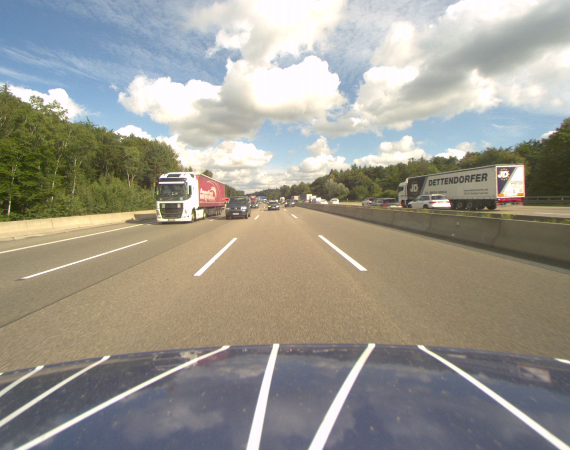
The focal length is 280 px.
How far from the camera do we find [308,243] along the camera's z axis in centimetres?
1064

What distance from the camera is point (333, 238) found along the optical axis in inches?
466

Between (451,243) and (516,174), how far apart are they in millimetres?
19445

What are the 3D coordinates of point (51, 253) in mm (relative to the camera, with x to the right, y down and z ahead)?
(-8254, 1003, 9801)

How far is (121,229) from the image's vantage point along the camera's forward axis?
18545 millimetres

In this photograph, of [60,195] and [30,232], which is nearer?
[30,232]

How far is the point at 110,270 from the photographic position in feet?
23.9

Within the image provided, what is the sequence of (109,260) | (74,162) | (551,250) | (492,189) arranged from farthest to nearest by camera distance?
(74,162) > (492,189) > (109,260) > (551,250)

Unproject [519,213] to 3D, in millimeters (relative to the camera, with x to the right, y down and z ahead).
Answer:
(17992, -992, 22333)

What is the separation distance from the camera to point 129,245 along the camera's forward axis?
1109cm

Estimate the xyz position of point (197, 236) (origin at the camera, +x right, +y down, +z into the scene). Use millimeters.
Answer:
(-4238, 536, 13509)

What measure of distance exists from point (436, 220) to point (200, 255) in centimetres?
891

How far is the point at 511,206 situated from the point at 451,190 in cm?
646

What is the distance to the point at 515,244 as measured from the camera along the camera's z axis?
7.57 m

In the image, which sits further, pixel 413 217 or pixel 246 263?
pixel 413 217

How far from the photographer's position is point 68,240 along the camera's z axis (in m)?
13.5

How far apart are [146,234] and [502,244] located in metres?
15.1

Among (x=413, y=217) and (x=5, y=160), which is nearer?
(x=413, y=217)

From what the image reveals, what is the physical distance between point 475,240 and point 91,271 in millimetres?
10948

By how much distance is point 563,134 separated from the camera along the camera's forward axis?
35.9m

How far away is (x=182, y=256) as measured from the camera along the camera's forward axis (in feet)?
28.7

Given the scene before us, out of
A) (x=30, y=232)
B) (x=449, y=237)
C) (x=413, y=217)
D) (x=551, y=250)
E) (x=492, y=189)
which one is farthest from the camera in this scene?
(x=492, y=189)

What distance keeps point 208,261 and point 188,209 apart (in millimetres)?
13514
